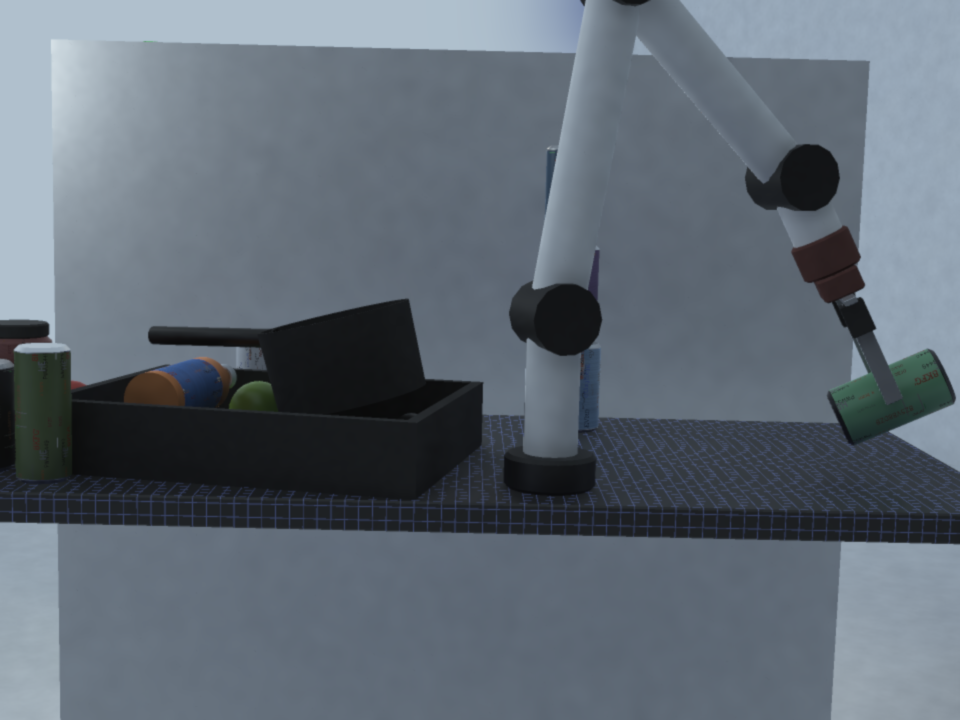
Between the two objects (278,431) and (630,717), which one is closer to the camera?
(278,431)

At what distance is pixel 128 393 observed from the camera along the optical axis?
4.486 feet

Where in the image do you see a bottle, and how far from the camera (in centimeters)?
[183,384], 137.7 centimeters

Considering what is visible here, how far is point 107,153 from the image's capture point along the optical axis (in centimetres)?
191.2

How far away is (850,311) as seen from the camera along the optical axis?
4.596 ft

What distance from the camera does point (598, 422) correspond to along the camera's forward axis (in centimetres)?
169.6

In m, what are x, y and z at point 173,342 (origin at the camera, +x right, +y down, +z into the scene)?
(-0.357, -0.020, 1.561)

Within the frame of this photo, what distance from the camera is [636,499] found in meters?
1.309

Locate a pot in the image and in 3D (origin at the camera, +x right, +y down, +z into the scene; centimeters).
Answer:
(325, 356), at (-16.0, -0.4, 139.1)

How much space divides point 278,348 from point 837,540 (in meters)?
0.599

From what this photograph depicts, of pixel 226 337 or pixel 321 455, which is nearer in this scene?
pixel 321 455

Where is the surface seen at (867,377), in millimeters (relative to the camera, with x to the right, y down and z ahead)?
(420, 19, 1453)

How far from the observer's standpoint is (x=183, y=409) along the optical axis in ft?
4.340

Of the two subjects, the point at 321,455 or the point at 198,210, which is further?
the point at 198,210

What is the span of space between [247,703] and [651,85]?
108.8cm

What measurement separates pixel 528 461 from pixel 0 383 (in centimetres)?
53.5

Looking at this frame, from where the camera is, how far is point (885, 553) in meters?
3.715

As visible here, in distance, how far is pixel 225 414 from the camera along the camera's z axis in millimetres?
1314

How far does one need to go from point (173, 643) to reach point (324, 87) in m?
0.850
